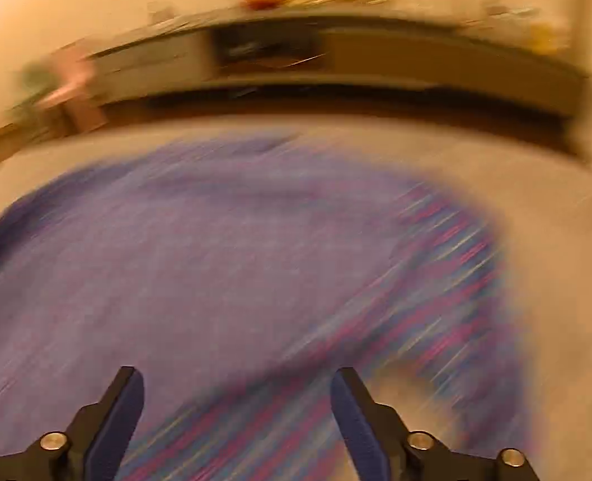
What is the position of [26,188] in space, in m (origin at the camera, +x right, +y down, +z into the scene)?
(-0.426, -0.100, 0.426)

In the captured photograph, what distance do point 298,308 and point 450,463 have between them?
190mm

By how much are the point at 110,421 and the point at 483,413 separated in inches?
8.83

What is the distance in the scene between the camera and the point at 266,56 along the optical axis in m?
1.466

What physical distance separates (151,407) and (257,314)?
10.2 cm

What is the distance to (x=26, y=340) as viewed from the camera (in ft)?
0.767

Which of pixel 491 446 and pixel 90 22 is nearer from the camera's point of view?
pixel 491 446

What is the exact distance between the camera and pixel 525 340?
0.730 feet

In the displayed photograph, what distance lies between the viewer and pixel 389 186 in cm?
34.4

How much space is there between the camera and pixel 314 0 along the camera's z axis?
4.346 ft

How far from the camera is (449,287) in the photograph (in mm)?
259

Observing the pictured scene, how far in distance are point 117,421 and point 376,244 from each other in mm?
249

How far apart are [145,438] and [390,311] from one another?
0.639ft

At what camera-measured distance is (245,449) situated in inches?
7.15

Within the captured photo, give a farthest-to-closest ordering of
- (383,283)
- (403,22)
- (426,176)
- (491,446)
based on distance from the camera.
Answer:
(403,22) > (426,176) > (383,283) > (491,446)

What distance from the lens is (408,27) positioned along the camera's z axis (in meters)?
1.183

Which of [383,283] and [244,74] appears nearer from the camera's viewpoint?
[383,283]

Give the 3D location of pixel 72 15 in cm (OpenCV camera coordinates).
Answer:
(-121.4, -140.2, 139.2)

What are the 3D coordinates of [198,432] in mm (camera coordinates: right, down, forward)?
(-59, 122, 188)

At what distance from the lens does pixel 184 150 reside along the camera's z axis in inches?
16.04

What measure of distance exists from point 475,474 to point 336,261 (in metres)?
0.220

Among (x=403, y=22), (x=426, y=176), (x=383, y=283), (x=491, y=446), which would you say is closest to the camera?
(x=491, y=446)

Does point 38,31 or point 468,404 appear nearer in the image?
point 468,404
